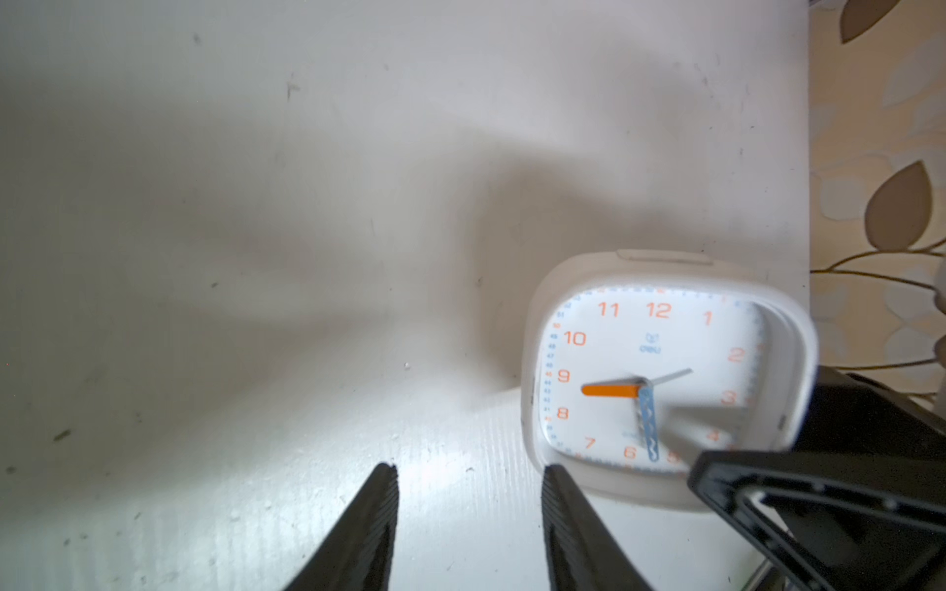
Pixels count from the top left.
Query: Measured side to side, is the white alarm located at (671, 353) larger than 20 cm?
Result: No
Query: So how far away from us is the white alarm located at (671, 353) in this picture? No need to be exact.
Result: The camera is 14 cm from the white alarm located at (671, 353).
